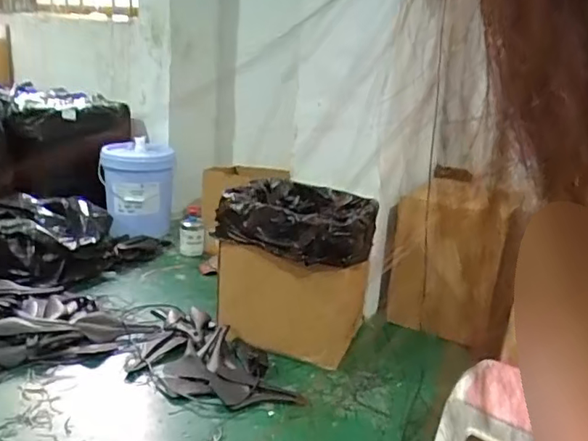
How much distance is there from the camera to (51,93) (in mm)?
1992

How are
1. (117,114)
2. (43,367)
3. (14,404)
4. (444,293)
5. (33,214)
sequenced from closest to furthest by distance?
(14,404), (43,367), (444,293), (33,214), (117,114)

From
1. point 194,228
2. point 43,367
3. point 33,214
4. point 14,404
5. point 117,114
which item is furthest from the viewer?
point 117,114

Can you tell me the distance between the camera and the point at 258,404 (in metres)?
1.248

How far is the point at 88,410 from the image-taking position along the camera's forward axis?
1.179 meters

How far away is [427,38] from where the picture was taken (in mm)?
1508

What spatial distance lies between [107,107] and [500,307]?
5.207 feet

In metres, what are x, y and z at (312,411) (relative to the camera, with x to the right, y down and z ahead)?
(0.043, 0.444, 1.246)

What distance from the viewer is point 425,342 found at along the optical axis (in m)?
1.494

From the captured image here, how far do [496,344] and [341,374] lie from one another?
473 millimetres

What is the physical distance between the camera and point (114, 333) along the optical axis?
145.1 centimetres

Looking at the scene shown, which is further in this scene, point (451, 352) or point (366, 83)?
point (366, 83)

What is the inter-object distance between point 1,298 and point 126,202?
26.93 inches

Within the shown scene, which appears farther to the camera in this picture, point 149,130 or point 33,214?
point 149,130

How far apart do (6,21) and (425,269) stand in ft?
5.510

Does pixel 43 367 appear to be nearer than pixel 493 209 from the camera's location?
Yes

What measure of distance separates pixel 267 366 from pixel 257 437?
23.8 cm

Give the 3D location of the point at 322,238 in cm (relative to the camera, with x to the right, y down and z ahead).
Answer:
(6.8, 4.4, 126.7)

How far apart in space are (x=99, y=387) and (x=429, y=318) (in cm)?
88.8

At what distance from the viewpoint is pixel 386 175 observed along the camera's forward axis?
1.587 m

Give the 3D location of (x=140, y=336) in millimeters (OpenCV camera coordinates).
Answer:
(-424, 320, 1481)

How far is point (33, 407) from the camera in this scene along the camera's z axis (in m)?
1.187

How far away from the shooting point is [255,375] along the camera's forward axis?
132.7 centimetres
